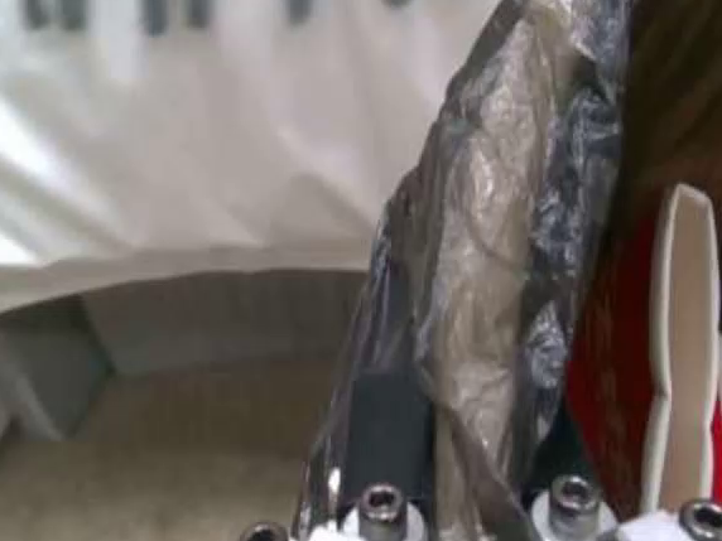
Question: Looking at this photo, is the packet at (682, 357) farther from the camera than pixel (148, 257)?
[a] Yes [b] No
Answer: [b] No

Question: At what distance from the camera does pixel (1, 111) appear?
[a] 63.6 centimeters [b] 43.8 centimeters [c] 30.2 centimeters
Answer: [b] 43.8 centimeters

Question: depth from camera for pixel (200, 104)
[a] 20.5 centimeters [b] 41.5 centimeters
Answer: [b] 41.5 centimeters

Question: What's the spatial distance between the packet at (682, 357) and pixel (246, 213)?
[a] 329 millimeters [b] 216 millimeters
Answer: [a] 329 millimeters

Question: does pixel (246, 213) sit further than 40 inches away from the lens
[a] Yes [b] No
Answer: [b] No

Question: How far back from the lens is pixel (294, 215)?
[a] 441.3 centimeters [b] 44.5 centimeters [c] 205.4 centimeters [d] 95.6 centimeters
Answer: [b] 44.5 centimeters

